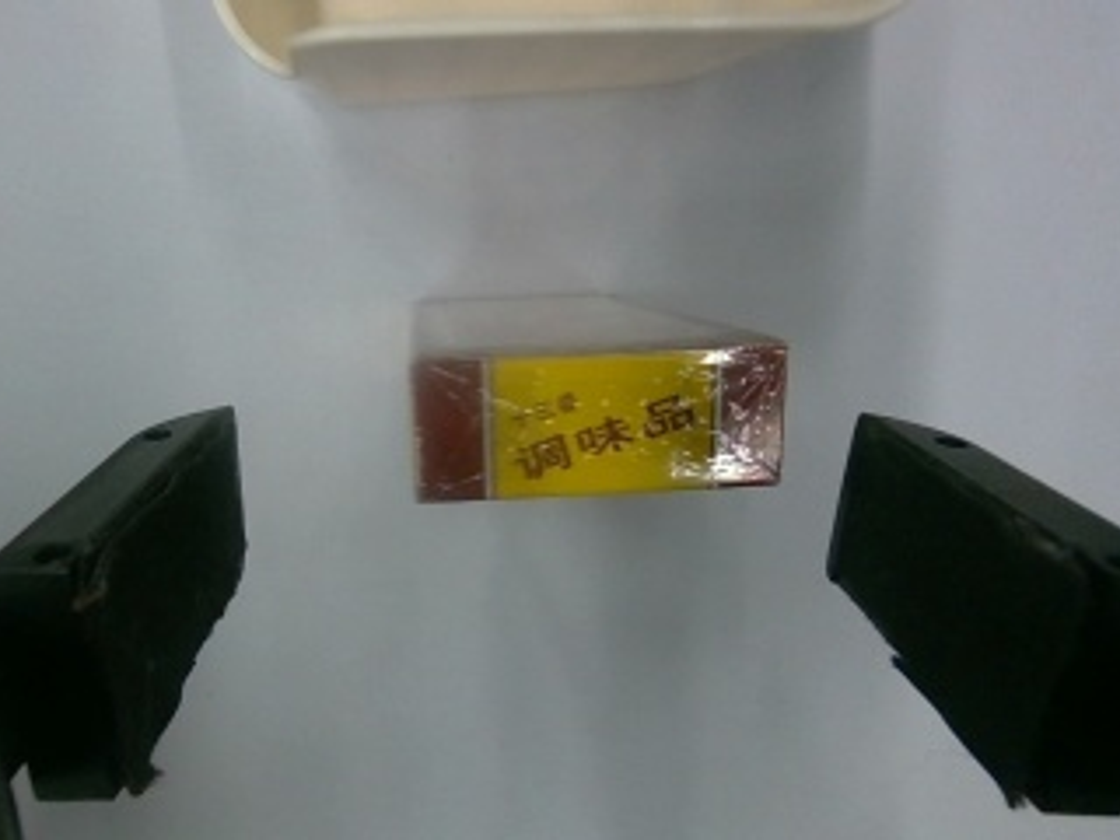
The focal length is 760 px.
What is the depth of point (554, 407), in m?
0.12
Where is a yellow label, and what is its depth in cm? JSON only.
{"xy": [603, 418], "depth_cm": 11.9}
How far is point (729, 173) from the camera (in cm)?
22.9
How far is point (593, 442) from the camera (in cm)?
12.0
